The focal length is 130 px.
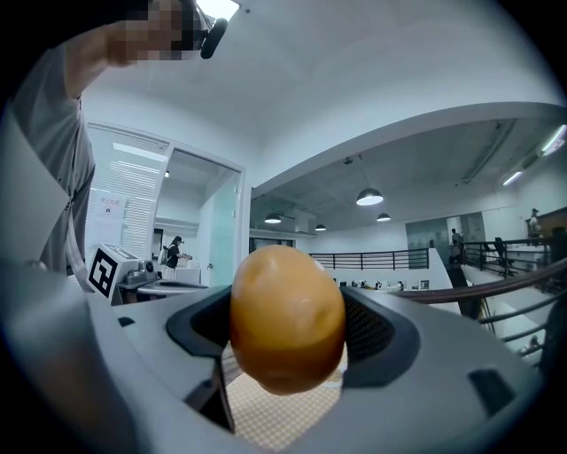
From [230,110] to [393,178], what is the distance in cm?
484.9

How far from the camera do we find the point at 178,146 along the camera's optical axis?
1097 mm

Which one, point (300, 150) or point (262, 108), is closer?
point (300, 150)

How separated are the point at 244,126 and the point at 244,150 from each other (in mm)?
479

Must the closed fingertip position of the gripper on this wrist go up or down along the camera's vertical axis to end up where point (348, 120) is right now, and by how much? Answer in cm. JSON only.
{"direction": "up", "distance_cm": 97.1}

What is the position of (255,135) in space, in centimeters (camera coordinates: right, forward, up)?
(-53.7, 196.2, 147.4)

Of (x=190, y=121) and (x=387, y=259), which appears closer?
(x=190, y=121)

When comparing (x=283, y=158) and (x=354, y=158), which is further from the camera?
(x=354, y=158)

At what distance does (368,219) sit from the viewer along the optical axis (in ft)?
18.552

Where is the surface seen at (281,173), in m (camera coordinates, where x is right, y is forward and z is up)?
(-0.073, 1.463, 0.569)

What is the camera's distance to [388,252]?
5.077 metres

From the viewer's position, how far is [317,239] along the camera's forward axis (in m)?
7.378

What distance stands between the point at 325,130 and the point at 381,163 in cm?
304.1

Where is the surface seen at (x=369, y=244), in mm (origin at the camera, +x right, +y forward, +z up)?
(3913, 5717, -1005)

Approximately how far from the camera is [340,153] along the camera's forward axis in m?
1.099

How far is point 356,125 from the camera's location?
0.892m

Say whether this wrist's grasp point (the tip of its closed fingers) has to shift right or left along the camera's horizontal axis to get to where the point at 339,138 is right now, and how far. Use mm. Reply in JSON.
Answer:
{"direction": "right", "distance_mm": 455}

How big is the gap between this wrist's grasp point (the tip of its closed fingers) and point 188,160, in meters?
1.855

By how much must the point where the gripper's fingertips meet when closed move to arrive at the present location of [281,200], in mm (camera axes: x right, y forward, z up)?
(-257, 5360, 984)

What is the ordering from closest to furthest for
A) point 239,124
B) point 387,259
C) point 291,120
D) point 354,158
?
point 291,120
point 239,124
point 354,158
point 387,259

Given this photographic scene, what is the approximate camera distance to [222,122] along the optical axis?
1.541 m

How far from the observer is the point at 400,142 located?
2.195 meters

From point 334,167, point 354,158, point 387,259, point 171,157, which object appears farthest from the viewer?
point 387,259

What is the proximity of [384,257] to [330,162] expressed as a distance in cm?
607.0

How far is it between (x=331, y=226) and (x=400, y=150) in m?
4.832

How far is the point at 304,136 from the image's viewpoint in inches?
51.83

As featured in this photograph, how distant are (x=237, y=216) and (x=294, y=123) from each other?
1.397 meters
